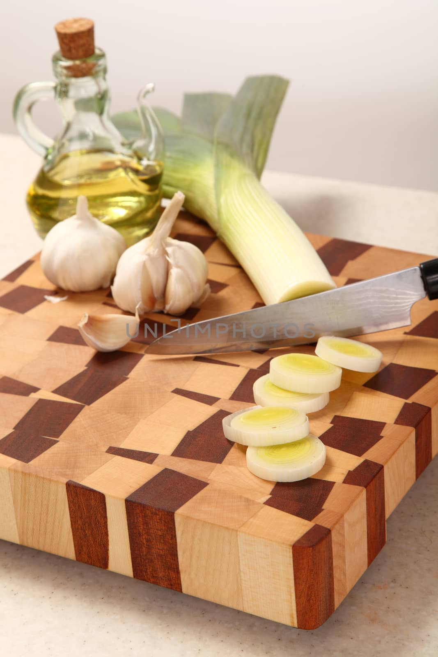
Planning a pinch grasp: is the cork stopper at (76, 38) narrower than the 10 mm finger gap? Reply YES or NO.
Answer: NO.
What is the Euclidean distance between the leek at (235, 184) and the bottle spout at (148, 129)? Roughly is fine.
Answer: ~79 mm.
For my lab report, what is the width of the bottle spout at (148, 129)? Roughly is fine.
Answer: ~15 mm.
